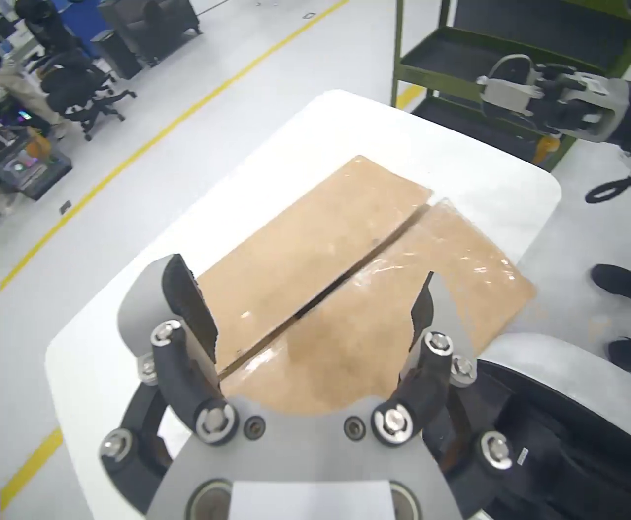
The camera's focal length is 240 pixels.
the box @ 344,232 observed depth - 25.7 cm
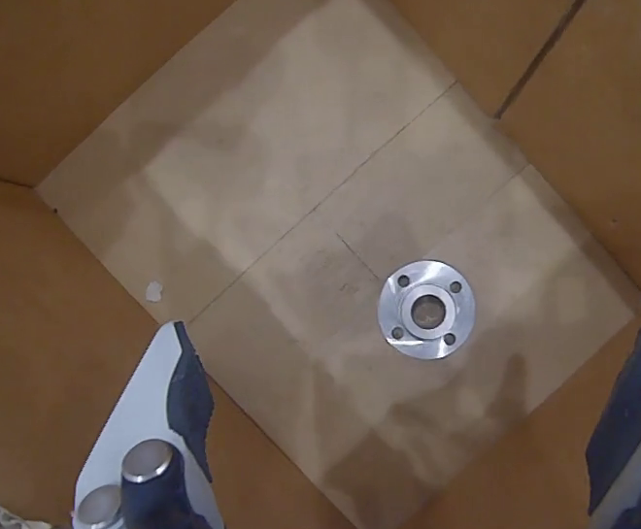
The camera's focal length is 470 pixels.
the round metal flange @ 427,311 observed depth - 25.0 cm
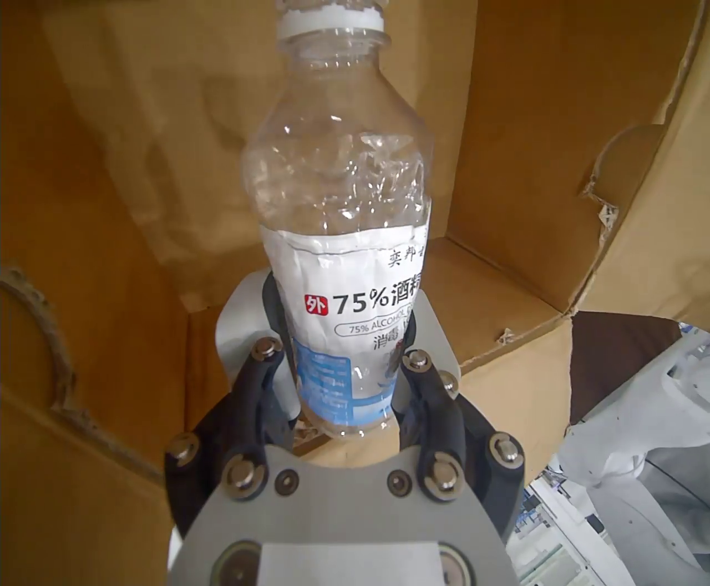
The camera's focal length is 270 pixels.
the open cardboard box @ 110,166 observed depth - 16.0 cm
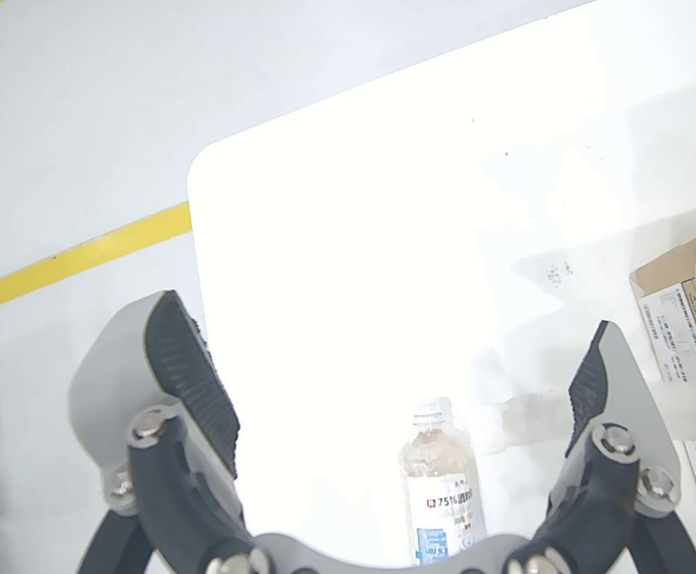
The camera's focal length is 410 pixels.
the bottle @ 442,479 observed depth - 33.3 cm
